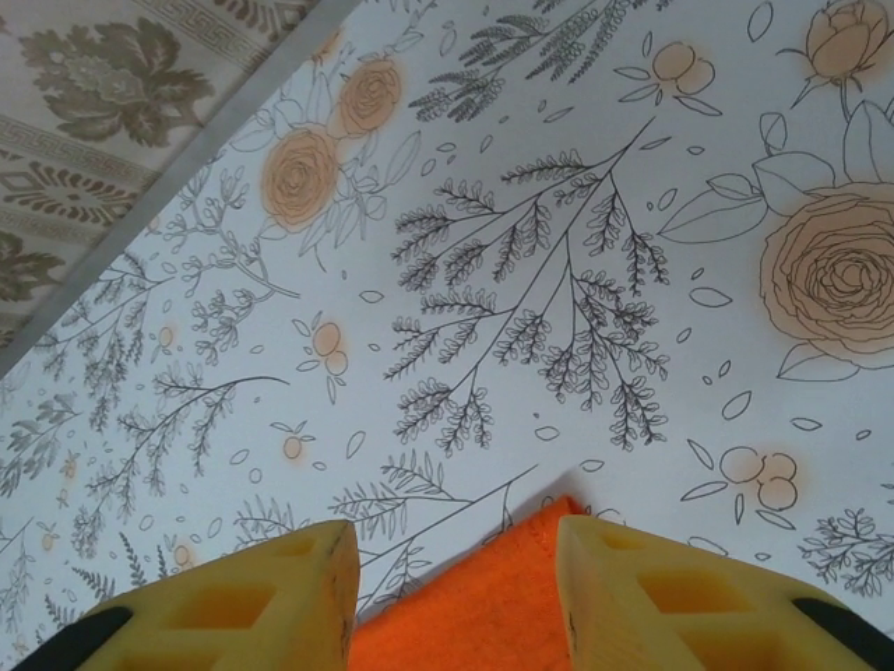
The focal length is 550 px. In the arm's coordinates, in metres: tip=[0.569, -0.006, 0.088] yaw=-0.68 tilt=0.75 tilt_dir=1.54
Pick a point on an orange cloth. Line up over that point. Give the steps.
Orange cloth: pixel (489, 614)
Where the gripper would land: (574, 490)
Offset right in the image ≈ -0.026 m
Offset up in the image ≈ -0.036 m
Image right, in the arm's axes = (cos(yaw), sin(yaw)) = (cos(-0.68), sin(-0.68)) = (0.778, -0.629)
Image up, in the arm's axes = (-sin(yaw), cos(yaw)) = (0.629, 0.778)
Move = offset right · image right + offset up · image up = -0.026 · (0.778, -0.629) + (-0.036) · (0.629, 0.778) = (-0.043, -0.012) m
New position = tip + move = (0.569, -0.006) + (-0.043, -0.012) = (0.526, -0.018) m
Length of the move = √((-0.043)² + (-0.012)²) = 0.045 m
Already lined up (within 0.02 m)? 0.045 ≥ 0.02, so no
